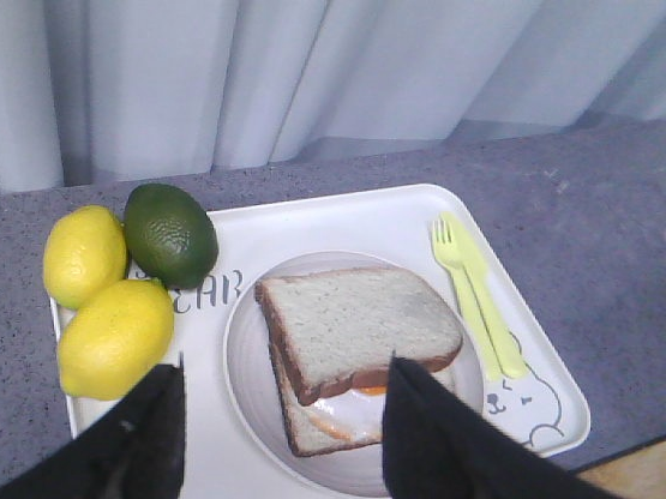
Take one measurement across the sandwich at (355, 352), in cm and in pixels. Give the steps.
Physical size: about 13.9 cm
Endpoints: (274, 371), (460, 329)
Size in the image = sqrt((460 - 274)^2 + (371 - 329)^2) = 191 px
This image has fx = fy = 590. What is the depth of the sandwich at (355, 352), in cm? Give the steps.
Depth = focal length * physical size / size in the image = 590 * 13.9 / 191 = 42.9 cm
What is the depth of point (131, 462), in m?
0.085
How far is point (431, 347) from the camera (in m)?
0.411
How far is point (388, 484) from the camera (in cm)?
11.3
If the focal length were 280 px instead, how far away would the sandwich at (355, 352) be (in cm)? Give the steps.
Depth = focal length * physical size / size in the image = 280 * 13.9 / 191 = 20.4 cm
